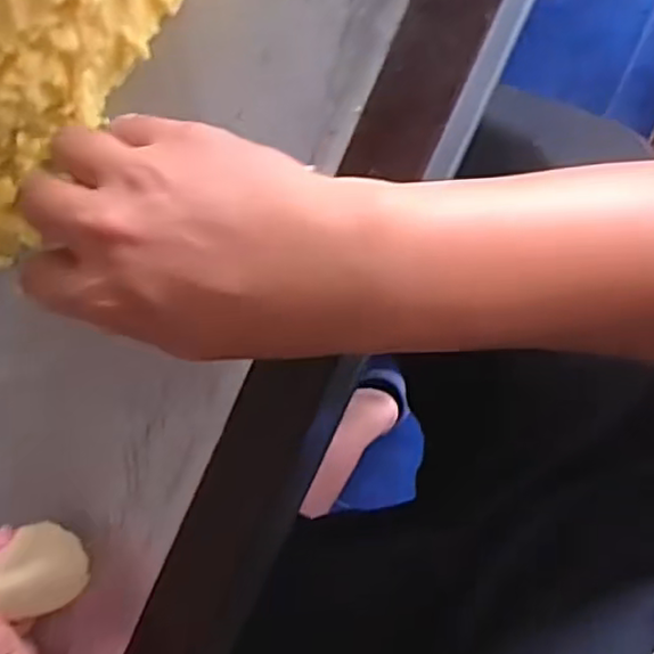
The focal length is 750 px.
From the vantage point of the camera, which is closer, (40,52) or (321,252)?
(321,252)

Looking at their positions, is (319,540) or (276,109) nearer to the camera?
(276,109)

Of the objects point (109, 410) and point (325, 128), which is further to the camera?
point (109, 410)

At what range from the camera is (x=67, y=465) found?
38.3 cm

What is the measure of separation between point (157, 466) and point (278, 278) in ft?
0.484

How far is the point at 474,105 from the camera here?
391mm

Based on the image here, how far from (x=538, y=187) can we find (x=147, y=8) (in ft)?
0.632

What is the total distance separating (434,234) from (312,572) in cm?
40.0

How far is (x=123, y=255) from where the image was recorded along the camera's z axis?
27.6 cm

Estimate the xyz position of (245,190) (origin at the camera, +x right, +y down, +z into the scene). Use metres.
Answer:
(-0.028, -0.049, 0.275)

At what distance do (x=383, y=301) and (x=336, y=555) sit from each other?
1.260 feet

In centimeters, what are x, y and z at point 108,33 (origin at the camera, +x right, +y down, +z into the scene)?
(-9.2, -12.6, 33.4)

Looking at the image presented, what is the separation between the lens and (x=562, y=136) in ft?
1.517

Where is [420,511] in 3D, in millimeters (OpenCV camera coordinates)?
(66, 128, 513)

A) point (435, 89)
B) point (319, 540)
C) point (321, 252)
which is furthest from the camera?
point (319, 540)

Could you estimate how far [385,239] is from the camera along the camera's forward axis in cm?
26.3

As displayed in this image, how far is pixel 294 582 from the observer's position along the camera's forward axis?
58.4 centimetres

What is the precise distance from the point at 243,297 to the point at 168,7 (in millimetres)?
156

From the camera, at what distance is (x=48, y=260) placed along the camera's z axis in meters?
0.303

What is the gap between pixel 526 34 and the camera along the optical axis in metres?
1.013

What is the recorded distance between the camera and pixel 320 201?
269 mm

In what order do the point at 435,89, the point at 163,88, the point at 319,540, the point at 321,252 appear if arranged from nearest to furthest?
the point at 321,252
the point at 435,89
the point at 163,88
the point at 319,540

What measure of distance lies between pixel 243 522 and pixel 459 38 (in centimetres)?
24.2
